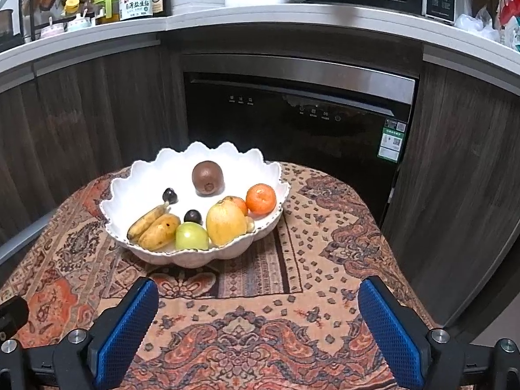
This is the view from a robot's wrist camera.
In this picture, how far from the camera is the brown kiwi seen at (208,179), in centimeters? 45.6 cm
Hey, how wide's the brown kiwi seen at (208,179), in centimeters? 5.3 cm
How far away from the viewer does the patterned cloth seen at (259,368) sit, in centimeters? 24.1 cm
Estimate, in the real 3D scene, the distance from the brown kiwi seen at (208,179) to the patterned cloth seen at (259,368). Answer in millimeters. 309 mm
